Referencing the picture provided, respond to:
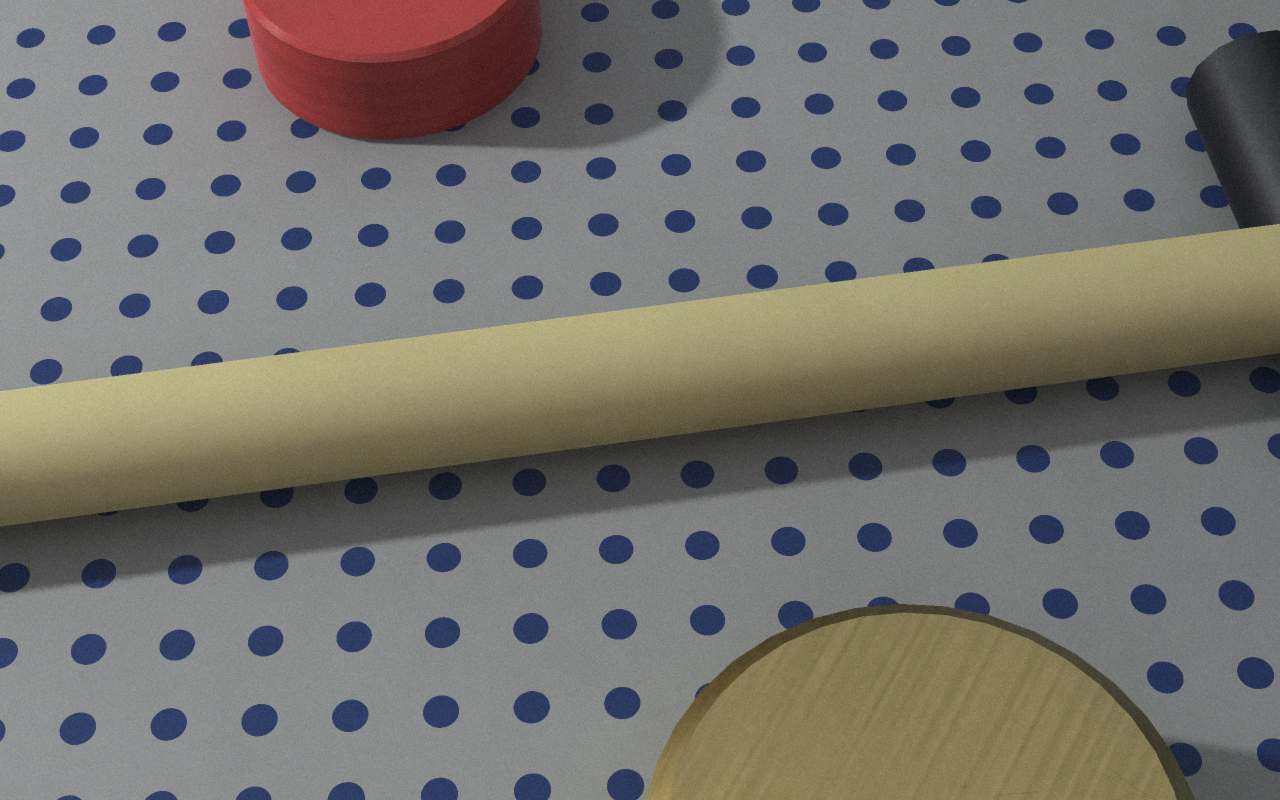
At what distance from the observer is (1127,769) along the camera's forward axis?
0.313 metres

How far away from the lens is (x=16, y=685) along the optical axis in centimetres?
36.6

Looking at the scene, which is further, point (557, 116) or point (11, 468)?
point (557, 116)

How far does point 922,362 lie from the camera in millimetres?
380

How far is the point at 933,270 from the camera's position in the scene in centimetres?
38.8

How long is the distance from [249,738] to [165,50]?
174 mm

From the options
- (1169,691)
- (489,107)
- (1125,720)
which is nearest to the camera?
(1125,720)

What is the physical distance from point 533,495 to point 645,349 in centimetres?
3.6

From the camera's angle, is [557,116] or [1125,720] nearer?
[1125,720]

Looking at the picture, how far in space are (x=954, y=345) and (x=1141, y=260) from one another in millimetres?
39

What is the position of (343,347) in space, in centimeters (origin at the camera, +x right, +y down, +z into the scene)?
(-5.4, -1.0, 38.0)

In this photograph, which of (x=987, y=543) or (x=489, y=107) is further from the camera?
(x=489, y=107)

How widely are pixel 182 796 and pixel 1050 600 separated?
0.512 feet

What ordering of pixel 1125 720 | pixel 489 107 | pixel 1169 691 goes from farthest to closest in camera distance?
pixel 489 107 → pixel 1169 691 → pixel 1125 720

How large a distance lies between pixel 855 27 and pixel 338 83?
0.380 feet

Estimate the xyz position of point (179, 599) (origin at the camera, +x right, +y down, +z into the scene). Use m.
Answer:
(-0.084, 0.036, 0.376)

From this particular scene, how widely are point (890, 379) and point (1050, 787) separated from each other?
9.4cm

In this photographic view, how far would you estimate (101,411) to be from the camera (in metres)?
0.370

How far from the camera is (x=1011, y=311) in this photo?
0.380 m

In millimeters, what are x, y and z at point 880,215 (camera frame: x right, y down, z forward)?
(50, -38, 427)

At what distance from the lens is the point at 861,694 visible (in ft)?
1.056

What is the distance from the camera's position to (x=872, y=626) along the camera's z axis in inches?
12.95

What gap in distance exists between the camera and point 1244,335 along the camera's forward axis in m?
0.386
